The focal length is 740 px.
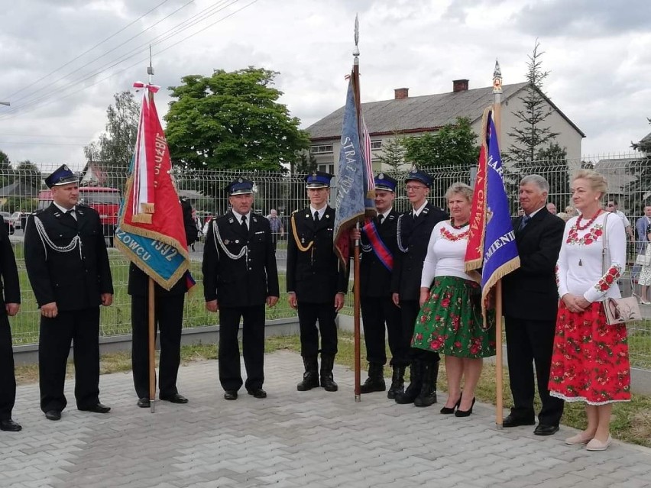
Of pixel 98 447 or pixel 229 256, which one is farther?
pixel 229 256

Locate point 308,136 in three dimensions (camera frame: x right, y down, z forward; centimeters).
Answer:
(-110, -692, 4781)

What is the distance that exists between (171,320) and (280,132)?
1583 inches

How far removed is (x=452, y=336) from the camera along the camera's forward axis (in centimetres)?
614

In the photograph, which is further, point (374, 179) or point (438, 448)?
point (374, 179)

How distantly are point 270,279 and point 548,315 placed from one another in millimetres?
2703

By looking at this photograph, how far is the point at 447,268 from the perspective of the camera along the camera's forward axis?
20.6ft

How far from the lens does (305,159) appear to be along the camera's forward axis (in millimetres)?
48781

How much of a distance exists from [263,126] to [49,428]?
40683 mm

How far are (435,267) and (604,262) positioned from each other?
1557mm

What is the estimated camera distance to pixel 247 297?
23.0 feet

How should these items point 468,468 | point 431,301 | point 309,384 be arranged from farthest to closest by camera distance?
1. point 309,384
2. point 431,301
3. point 468,468

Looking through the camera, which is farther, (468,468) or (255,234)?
(255,234)

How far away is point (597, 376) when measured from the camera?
5242 millimetres

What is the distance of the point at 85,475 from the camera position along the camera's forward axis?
4.89m

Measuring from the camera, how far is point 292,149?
1853 inches

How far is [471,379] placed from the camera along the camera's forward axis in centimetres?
633

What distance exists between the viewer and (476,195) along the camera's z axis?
6.06 meters

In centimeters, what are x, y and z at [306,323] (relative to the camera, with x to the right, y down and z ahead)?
(-19, 79, 736)

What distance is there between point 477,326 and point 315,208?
6.77ft

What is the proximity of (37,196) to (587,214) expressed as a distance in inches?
237

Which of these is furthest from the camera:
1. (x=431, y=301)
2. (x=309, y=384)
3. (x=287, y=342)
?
(x=287, y=342)

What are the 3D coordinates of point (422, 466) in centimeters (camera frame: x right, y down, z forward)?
(66, 151, 506)
